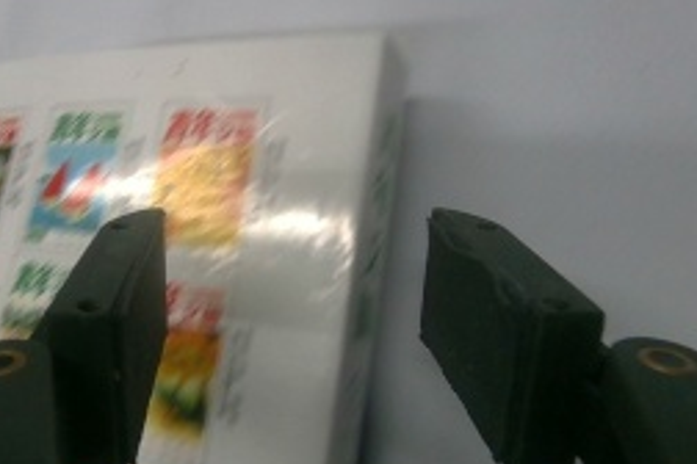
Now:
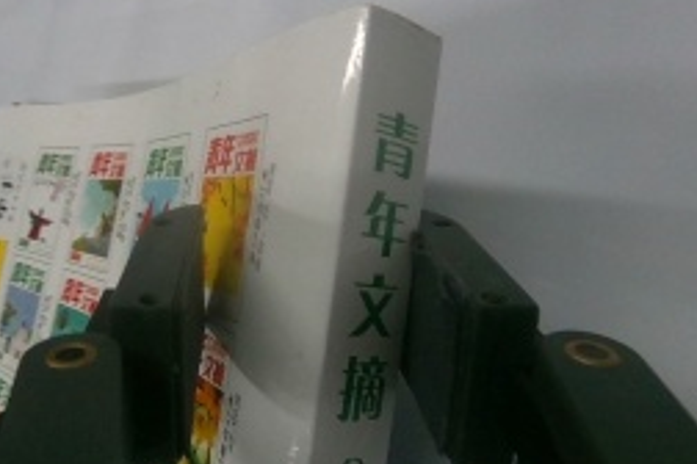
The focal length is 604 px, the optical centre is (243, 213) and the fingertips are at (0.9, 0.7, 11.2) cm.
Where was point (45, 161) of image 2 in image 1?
out of view
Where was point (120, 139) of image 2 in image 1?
[9, 103]
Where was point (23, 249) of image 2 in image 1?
out of view
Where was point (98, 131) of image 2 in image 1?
out of view
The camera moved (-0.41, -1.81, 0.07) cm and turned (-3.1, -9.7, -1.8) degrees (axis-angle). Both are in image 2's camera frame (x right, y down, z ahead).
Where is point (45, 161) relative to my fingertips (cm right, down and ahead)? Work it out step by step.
Match in image 1: out of view, so can't triangulate
Depth by eye ≈ 19.0 cm
Right of the camera = (x − centre x) × depth ÷ focal length = (45 − 243) × 19.0 ÷ 604 = -6.2 cm
Down from the camera = (y − centre y) × depth ÷ focal length = (161 − 213) × 19.0 ÷ 604 = -1.6 cm
Offset = (right, down, depth) − fingertips = (-6.2, -1.6, 19.0) − (0.9, 0.7, 11.2) = (-7.1, -2.3, 7.8) cm
Is that point where the fingertips would close? no
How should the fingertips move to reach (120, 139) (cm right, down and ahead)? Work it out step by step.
Match in image 1: (9, 103)
Lens distortion: small
With the camera's turn undone = (9, 103) rotated by (3.1, 9.7, 1.8) degrees = (122, 70)
Shift in y = 70 − 139 = -69 px
Pixels from centre = 70 − 213 = -143 px
Depth = (focal length × move down − pixels from centre × move ahead) ÷ shift = (604 × (-1.81) − (-143) × 0.07) ÷ (-69) = (-1093.24 − (-10.01)) ÷ (-69) = -1083.23 ÷ (-69) = 15.7 cm
Right of the camera = (x − centre x) × depth ÷ focal length = (120 − 243) × 15.7 ÷ 604 = -3.2 cm
Down from the camera = (y − centre y) × depth ÷ focal length = (139 − 213) × 15.7 ÷ 604 = -1.9 cm
Offset = (right, down, depth) − fingertips = (-3.2, -1.9, 15.7) − (0.9, 0.7, 11.2) = (-4.1, -2.6, 4.5) cm
Is that point where the fingertips would close? no
